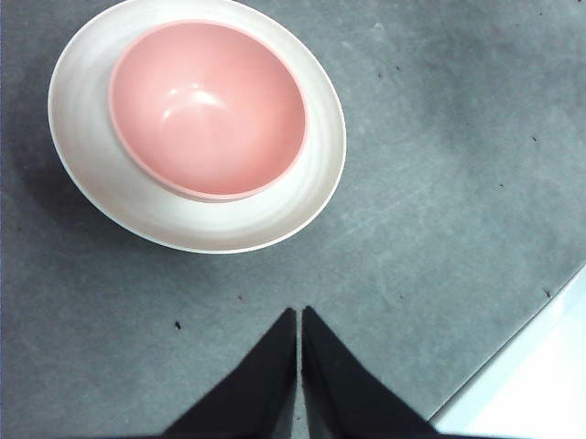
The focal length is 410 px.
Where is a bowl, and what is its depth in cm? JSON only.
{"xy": [208, 107], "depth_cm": 30.6}
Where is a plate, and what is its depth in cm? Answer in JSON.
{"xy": [276, 215], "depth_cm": 26.8}
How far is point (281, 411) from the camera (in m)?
0.090
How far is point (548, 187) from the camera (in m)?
0.422
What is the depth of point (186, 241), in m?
0.239
